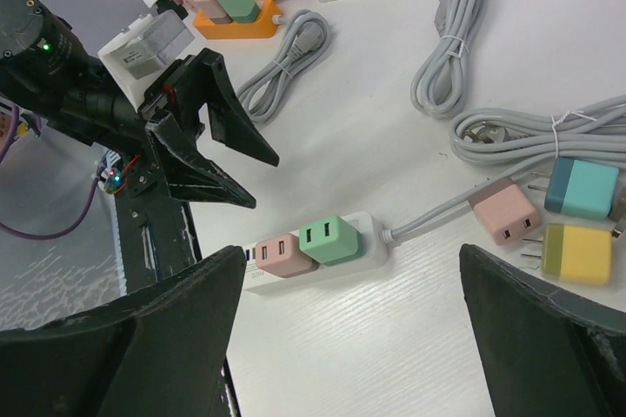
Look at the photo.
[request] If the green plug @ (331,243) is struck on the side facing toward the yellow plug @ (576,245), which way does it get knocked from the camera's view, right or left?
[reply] left
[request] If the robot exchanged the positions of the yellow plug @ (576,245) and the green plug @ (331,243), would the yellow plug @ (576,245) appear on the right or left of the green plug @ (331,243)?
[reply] left
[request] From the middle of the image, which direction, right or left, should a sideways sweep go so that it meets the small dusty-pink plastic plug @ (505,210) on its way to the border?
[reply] right
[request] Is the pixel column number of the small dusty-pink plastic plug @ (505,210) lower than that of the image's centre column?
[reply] no
